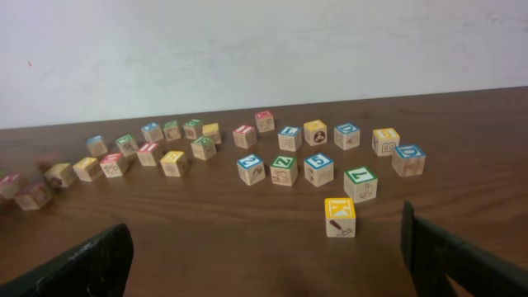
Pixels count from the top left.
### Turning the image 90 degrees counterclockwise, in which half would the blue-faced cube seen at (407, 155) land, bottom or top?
Top

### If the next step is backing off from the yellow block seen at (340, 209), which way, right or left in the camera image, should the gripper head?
Left

